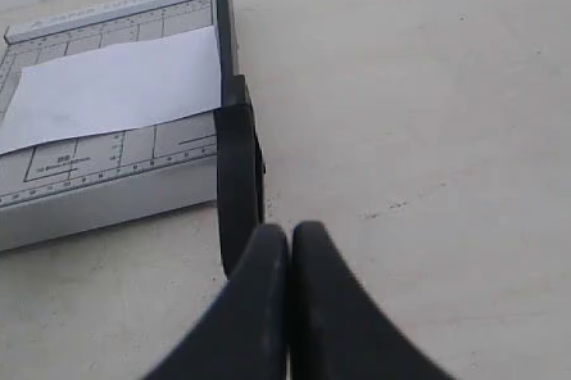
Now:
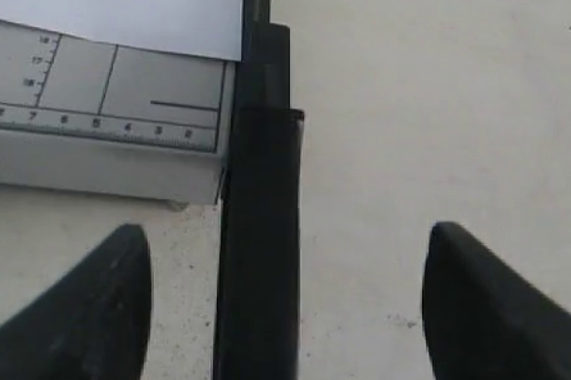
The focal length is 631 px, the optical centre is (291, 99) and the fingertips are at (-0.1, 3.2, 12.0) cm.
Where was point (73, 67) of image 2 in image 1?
[134, 143]
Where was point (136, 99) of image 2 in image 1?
[171, 145]
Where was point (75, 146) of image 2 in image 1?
[143, 178]
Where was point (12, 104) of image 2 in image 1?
[106, 170]
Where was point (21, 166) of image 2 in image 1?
[121, 205]
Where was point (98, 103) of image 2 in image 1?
[151, 154]
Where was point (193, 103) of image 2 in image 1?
[202, 136]
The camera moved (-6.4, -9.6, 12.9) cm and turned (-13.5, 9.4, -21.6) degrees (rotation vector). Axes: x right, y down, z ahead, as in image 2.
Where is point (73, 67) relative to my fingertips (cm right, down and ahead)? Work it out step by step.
Match in image 1: (134, 143)
Lens distortion: small
With the camera's turn undone = (134, 143) rotated by (13.5, -9.4, 21.6) degrees = (39, -92)
Disparity in y = -92 - 67 = -159 px
Pixels from centre = -92 - 99 = -191 px
Depth = (focal length · move down - pixels from centre · move ahead) / disparity = (631 · (-9.6) - (-191) · 12.9) / (-159) = (-6057.6 - (-2463.9)) / (-159) = -3593.7 / (-159) = 22.6 cm
Right of the camera = (x - centre x) · depth / focal length = (73 - 291) · 22.6 / 631 = -7.8 cm
Down from the camera = (y - centre y) · depth / focal length = (67 - 99) · 22.6 / 631 = -1.1 cm
Offset = (right, down, depth) - fingertips = (-7.8, -1.1, 22.6) - (-0.1, 3.2, 12.0) = (-7.7, -4.3, 10.6) cm
Between the fingers? no
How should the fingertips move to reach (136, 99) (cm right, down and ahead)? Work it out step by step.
Match in image 1: (171, 145)
Lens distortion: small
With the camera's turn undone = (171, 145) rotated by (13.5, -9.4, 21.6) degrees = (77, -74)
Disparity in y = -74 - 99 = -173 px
Pixels from centre = -74 - 99 = -173 px
Depth = (focal length · move down - pixels from centre · move ahead) / disparity = (631 · (-9.6) - (-173) · 12.9) / (-173) = (-6057.6 - (-2231.7)) / (-173) = -3825.9 / (-173) = 22.1 cm
Right of the camera = (x - centre x) · depth / focal length = (136 - 291) · 22.1 / 631 = -5.4 cm
Down from the camera = (y - centre y) · depth / focal length = (99 - 99) · 22.1 / 631 = 0.0 cm
Offset = (right, down, depth) - fingertips = (-5.4, 0.0, 22.1) - (-0.1, 3.2, 12.0) = (-5.3, -3.2, 10.1) cm
Between the fingers? no
